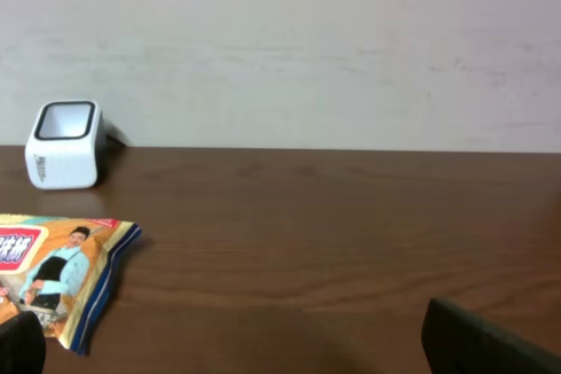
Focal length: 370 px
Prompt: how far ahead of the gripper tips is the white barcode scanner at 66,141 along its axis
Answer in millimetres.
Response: 386 mm

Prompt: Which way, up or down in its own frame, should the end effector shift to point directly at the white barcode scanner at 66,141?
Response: down

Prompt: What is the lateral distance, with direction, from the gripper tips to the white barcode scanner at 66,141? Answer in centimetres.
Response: 20.3 cm to the left

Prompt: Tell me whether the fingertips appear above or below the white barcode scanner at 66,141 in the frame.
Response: below

